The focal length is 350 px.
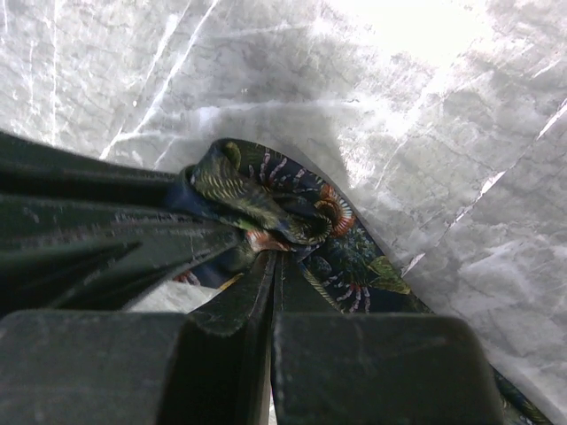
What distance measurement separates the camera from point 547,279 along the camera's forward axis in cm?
11.8

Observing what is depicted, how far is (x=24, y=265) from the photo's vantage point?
0.310 ft

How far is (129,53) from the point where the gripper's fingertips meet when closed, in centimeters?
12.5

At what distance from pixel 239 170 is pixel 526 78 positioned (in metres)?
0.099

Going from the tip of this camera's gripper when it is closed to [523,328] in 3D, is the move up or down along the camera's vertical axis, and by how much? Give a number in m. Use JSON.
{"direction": "down", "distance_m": 0.025}

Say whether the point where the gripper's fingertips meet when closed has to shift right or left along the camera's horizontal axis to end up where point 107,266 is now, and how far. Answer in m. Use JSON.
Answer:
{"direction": "left", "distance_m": 0.052}

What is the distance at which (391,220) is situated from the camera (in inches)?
5.41

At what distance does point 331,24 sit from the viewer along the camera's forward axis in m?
0.125

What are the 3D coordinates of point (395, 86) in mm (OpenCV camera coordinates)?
(37, -44, 122)

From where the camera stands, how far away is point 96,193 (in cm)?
10.5

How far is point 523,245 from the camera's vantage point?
0.388 ft

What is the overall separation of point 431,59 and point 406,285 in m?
0.083

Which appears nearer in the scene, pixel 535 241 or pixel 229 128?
pixel 535 241

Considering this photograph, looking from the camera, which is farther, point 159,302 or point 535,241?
point 159,302

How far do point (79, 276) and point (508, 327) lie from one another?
0.492ft

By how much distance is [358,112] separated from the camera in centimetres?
13.0

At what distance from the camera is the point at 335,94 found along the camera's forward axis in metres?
0.132

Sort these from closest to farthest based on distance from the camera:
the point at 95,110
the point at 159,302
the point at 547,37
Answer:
1. the point at 547,37
2. the point at 95,110
3. the point at 159,302

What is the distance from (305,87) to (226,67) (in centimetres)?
3.9

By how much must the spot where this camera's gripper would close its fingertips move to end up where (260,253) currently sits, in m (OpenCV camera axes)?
(-0.006, -0.002, -0.017)

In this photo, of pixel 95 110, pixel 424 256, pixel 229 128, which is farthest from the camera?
pixel 95 110

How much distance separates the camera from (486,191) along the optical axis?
11.9cm

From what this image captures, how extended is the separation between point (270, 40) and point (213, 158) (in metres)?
0.056

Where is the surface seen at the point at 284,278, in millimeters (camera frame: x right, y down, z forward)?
(-2, 20, 104)

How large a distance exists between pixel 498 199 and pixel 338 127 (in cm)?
6.2

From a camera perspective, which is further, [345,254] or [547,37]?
[345,254]

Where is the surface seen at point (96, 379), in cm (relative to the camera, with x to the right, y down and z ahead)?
(-1.7, 1.5, 3.0)
